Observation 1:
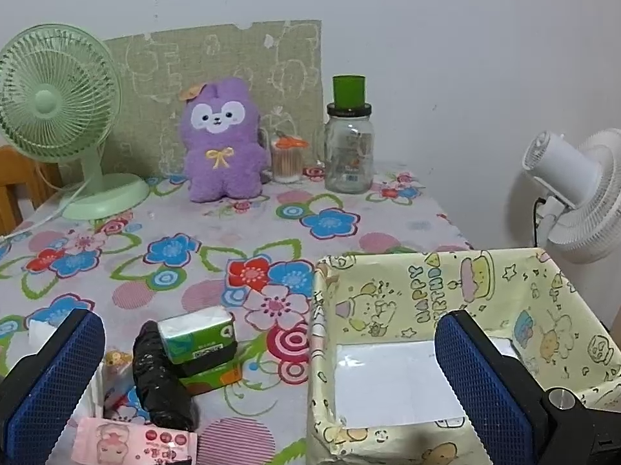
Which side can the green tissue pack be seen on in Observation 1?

Left

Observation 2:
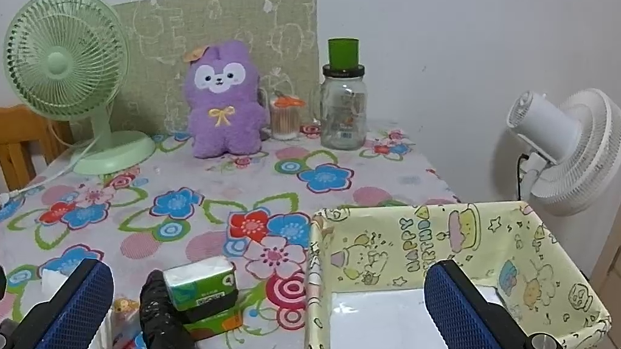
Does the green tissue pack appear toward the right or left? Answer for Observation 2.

Left

